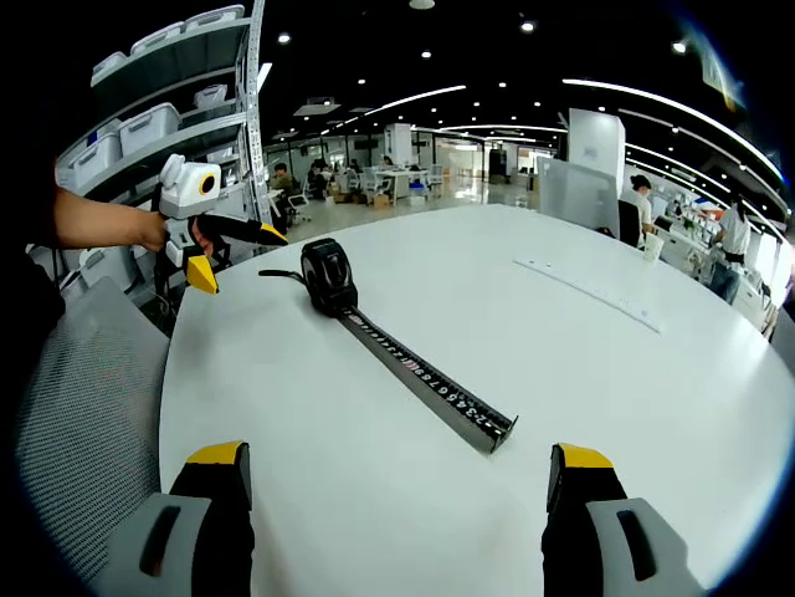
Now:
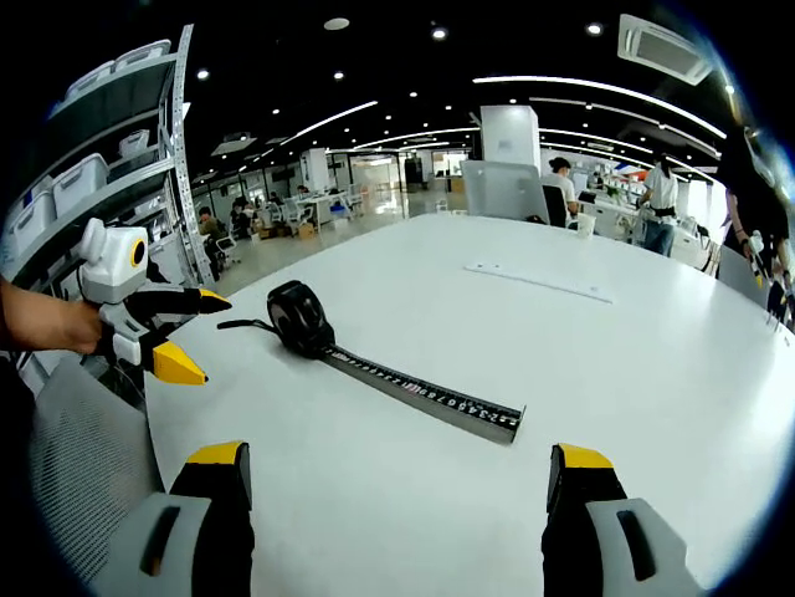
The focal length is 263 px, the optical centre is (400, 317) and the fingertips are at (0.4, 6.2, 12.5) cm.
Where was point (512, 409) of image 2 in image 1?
[504, 417]
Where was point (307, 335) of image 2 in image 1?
[329, 292]
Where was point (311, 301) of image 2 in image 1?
[338, 259]
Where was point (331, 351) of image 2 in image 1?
[349, 312]
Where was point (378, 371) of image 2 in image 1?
[385, 340]
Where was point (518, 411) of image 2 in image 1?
[509, 420]
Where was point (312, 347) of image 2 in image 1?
[332, 305]
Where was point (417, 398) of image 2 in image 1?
[412, 377]
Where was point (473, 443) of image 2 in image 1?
[451, 441]
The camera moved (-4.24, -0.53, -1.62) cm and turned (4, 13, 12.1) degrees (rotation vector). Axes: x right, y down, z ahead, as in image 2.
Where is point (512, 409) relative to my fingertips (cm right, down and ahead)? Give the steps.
Match in image 1: (504, 417)
Lens distortion: large, but it has little effect on this depth
Without the rotation = (504, 417) rotated by (-4, -13, -12.1) degrees = (461, 414)
Shift in x = 461 - 512 = -51 px
Pixels from centre = 461 - 400 = 61 px
Depth = (focal length × move right - pixels from centre × move ahead) / shift = (263 × (-4.24) - 61 × (-1.62)) / (-51) = (-1115.12 - (-98.82)) / (-51) = -1016.3 / (-51) = 19.9 cm
Right of the camera ≈ 9.5 cm
Down from the camera ≈ 7.9 cm
Offset = (right, down, depth) - fingertips = (9.5, 7.9, 19.9) - (0.4, 6.2, 12.5) = (9.1, 1.7, 7.4) cm
Between the fingers? no
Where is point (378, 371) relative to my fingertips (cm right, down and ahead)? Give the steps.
Match in image 1: (385, 340)
Lens distortion: small
Without the rotation = (385, 340) rotated by (-4, -13, -12.1) degrees = (331, 369)
Shift in x = 331 - 378 = -47 px
Pixels from centre = 331 - 400 = -69 px
Depth = (focal length × move right - pixels from centre × move ahead) / shift = (263 × (-4.24) - (-69) × (-1.62)) / (-47) = (-1115.12 - 111.78) / (-47) = -1226.9 / (-47) = 26.1 cm
Right of the camera ≈ -2.3 cm
Down from the camera ≈ 5.5 cm
Offset = (right, down, depth) - fingertips = (-2.3, 5.5, 26.1) - (0.4, 6.2, 12.5) = (-2.7, -0.7, 13.6) cm
Between the fingers? no
